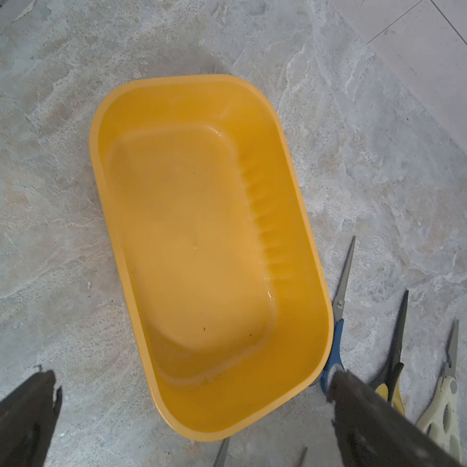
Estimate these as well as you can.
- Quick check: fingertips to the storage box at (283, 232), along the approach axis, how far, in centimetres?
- ~17 cm
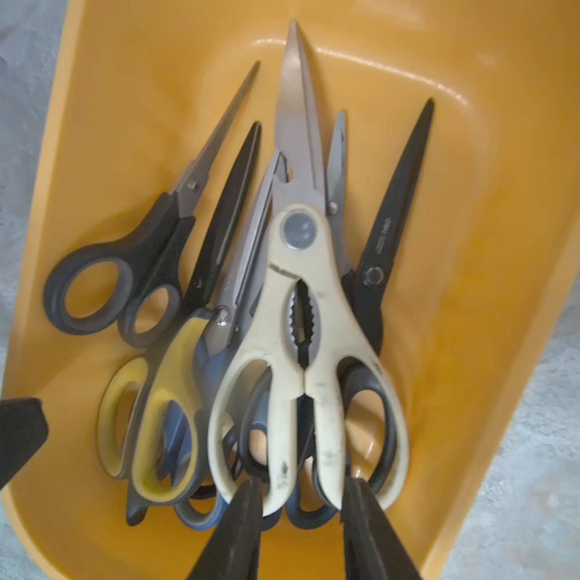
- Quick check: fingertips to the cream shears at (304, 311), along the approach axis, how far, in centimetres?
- ~6 cm
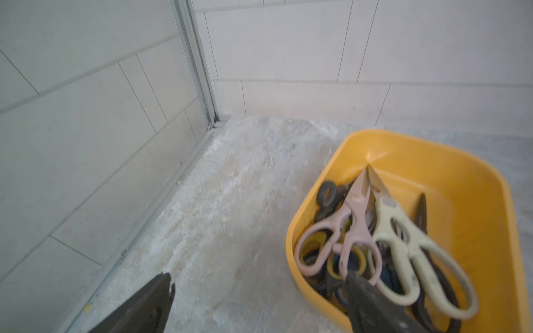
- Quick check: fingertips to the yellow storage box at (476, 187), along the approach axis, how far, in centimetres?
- ~13 cm
